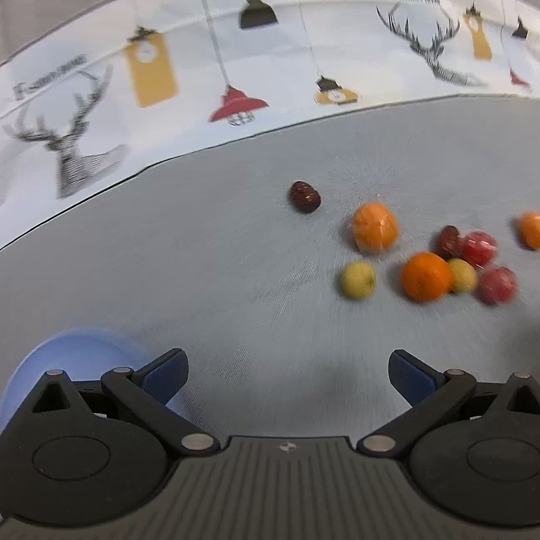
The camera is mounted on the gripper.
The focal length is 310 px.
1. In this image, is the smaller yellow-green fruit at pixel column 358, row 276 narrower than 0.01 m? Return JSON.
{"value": false}
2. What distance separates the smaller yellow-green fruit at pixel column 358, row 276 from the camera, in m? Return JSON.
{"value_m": 0.210}
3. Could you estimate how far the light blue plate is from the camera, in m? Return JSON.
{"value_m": 0.191}
